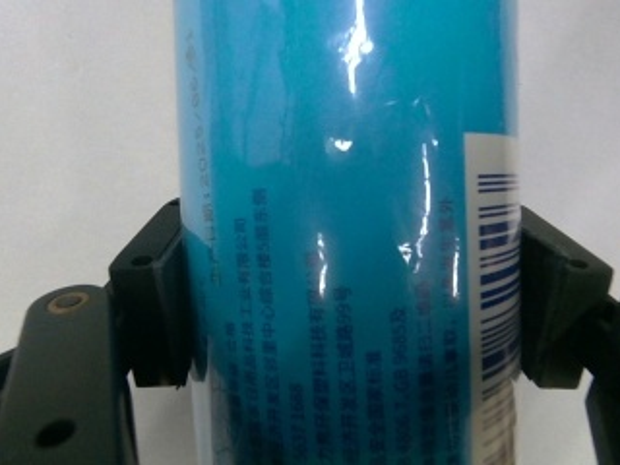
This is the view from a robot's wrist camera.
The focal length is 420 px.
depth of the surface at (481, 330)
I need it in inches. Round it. 3
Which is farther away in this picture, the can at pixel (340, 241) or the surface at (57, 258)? surface at (57, 258)
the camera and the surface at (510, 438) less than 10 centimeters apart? Yep
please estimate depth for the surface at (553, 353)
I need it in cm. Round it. 8
